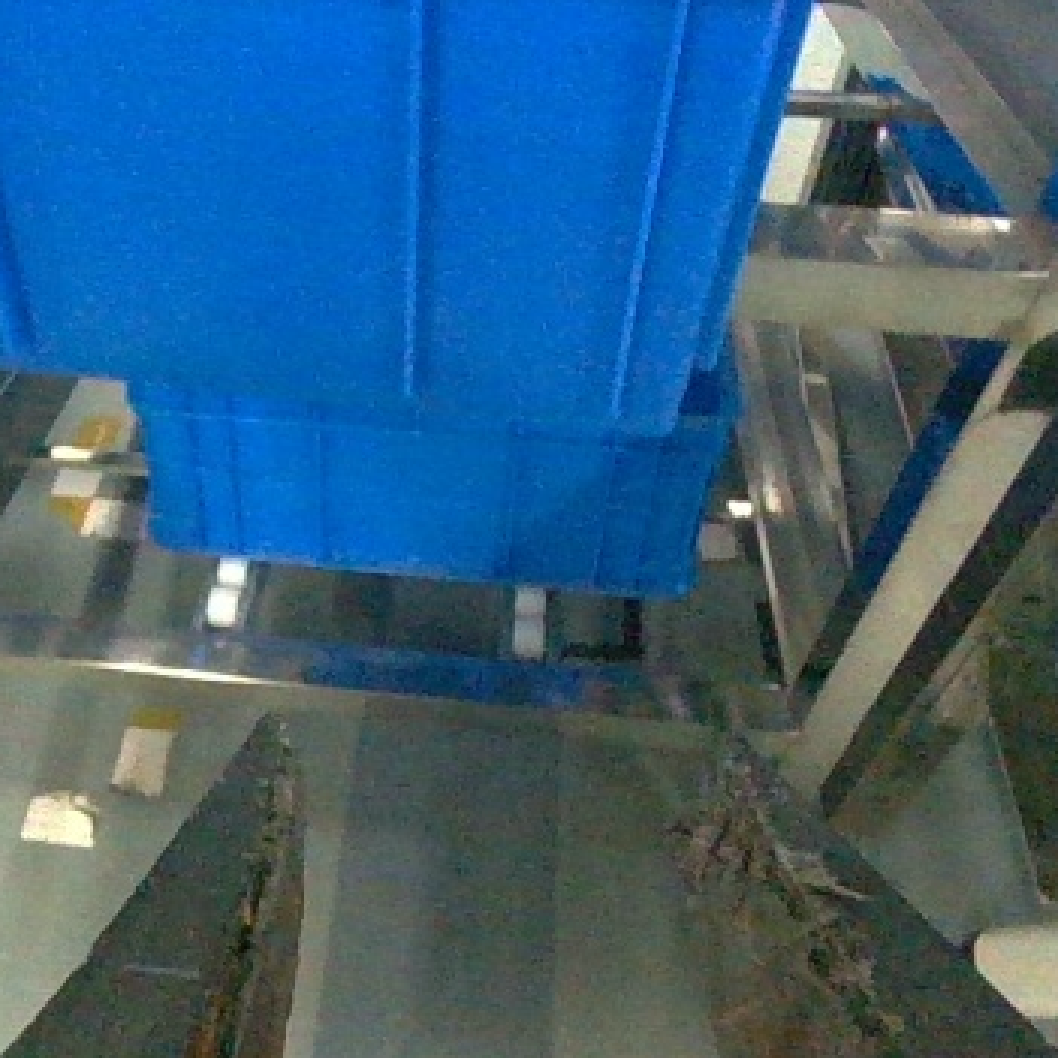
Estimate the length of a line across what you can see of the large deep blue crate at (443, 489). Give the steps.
Real size ≈ 40.3 cm
Opposite edges: (153, 501), (713, 478)
Apparent size = √((713 − 153)² + (501 − 478)²) = 560 px
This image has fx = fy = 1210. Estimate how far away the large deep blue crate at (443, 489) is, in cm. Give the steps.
Distance from the camera = focal length × real size / apparent size = 1210 × 40.3 / 560 = 87.1 cm
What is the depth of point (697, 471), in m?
0.826
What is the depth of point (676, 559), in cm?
88.3
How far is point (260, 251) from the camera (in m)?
0.376
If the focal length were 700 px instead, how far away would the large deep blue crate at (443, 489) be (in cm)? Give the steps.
Distance from the camera = focal length × real size / apparent size = 700 × 40.3 / 560 = 50.4 cm
